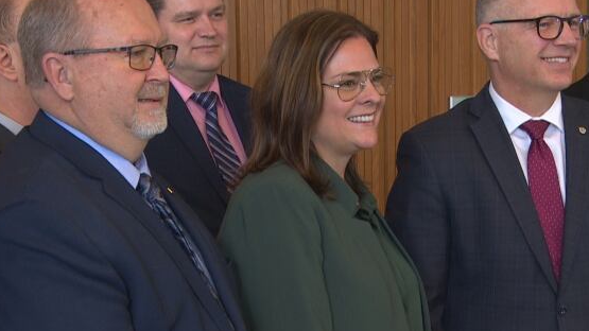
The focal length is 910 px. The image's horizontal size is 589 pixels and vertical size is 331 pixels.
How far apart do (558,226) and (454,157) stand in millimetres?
321

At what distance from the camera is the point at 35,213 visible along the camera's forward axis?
1.56m

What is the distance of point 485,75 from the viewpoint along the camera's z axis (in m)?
4.73

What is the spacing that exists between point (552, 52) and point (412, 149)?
461 millimetres

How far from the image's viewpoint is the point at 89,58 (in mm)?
1767

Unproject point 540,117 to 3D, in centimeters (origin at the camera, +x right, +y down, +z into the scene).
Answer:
(67, -13, 246)

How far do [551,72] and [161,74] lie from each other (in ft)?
3.64

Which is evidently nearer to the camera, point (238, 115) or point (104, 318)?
point (104, 318)

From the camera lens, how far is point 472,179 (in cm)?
235

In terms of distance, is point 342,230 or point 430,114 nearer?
point 342,230

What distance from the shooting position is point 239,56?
3994 mm

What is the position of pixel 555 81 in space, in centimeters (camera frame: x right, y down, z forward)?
(70, -22, 242)

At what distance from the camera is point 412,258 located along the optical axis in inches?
92.3

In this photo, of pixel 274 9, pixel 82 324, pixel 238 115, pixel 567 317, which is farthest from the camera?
pixel 274 9

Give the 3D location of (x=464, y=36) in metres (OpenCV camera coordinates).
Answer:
(0.87, -0.66, 4.64)

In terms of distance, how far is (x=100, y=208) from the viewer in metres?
1.65

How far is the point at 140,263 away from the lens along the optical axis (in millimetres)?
1622

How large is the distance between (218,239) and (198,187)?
613mm

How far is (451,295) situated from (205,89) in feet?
3.51

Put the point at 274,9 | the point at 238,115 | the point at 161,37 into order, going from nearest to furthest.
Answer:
the point at 161,37
the point at 238,115
the point at 274,9

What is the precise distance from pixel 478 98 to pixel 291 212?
78 cm

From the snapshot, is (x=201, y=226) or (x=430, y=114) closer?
(x=201, y=226)

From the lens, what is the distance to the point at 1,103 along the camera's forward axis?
240 centimetres
